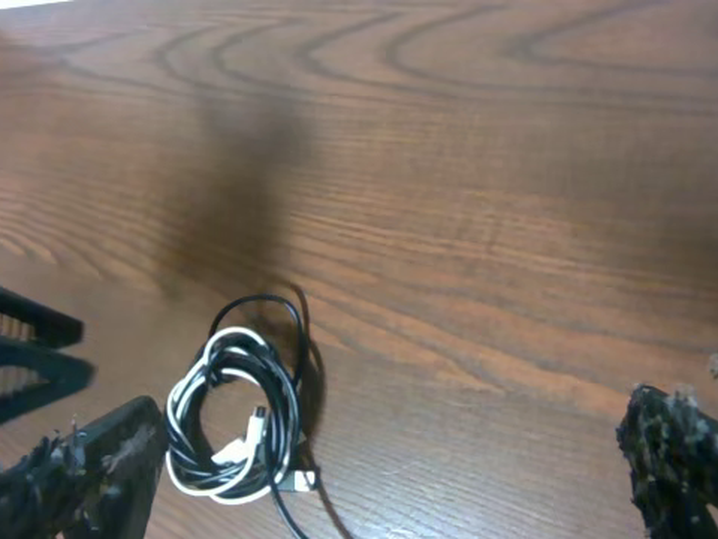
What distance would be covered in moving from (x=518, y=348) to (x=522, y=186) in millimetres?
106

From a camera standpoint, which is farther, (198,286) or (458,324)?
(198,286)

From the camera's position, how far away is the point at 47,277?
0.493 metres

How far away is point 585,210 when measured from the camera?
0.290 metres

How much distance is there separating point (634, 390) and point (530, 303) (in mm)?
72

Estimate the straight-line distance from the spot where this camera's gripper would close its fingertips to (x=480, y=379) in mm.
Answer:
205

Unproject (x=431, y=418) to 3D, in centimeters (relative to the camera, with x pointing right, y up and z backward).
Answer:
(4.4, -9.0, -29.0)

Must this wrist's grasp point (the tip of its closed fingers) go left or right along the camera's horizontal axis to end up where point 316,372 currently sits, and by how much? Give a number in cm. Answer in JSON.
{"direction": "left", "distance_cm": 3.3}

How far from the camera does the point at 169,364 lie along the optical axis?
0.390m

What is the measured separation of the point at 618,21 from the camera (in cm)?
32.1

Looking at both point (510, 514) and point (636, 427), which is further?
point (510, 514)

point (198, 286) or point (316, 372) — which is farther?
point (198, 286)

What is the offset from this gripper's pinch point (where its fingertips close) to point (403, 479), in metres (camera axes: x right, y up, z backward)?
(0.022, -0.090, -0.191)

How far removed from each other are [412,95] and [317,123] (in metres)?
0.083

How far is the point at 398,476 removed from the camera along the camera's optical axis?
28.8 cm

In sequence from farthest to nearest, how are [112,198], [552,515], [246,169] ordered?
[112,198], [246,169], [552,515]

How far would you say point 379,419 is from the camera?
0.304 meters

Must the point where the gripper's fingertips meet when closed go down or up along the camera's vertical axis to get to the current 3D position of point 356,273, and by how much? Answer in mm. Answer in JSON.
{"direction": "up", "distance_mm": 32}

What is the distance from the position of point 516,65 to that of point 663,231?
158mm

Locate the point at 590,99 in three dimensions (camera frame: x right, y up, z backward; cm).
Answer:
(15.3, 11.2, -31.2)

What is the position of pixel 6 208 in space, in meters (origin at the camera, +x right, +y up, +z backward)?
(-0.399, 0.069, -0.564)

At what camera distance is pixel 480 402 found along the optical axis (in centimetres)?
28.1

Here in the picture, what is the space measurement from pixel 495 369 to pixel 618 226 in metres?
0.111

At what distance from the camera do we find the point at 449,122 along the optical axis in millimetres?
352

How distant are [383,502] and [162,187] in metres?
0.341

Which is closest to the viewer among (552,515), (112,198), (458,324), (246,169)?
(552,515)

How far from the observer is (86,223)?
0.495 metres
